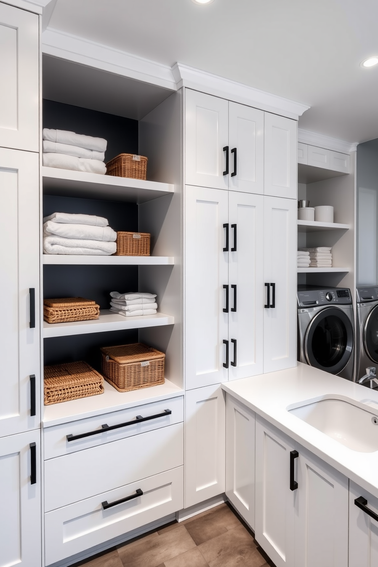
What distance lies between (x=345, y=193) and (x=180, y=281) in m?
1.87

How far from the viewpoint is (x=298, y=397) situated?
5.90 ft

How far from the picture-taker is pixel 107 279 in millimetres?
2164

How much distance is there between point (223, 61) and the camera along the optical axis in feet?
5.63

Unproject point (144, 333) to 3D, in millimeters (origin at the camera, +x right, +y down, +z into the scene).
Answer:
(-286, 323, 2256)

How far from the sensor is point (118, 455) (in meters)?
1.67

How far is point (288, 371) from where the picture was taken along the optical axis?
221 cm

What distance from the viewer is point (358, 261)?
2910mm

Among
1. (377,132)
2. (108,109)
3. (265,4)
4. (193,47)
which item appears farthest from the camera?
(377,132)

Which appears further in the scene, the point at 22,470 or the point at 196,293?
the point at 196,293

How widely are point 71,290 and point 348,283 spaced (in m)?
2.18

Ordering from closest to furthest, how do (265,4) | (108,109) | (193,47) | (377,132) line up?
(265,4) → (193,47) → (108,109) → (377,132)

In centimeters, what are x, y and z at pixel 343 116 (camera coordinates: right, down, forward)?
(104, -112, 233)

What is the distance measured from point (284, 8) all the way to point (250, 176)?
815mm

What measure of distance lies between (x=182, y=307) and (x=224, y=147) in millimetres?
910

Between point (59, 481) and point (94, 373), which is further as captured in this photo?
point (94, 373)

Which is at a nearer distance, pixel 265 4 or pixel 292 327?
pixel 265 4

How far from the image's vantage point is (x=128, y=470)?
170 cm

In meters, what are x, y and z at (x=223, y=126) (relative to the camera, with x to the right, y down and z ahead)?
(0.19, -0.87, 1.92)

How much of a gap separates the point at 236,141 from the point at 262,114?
27 centimetres

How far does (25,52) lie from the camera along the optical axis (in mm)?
1367

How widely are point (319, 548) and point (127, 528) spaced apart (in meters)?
0.91

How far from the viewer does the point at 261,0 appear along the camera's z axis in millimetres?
1310
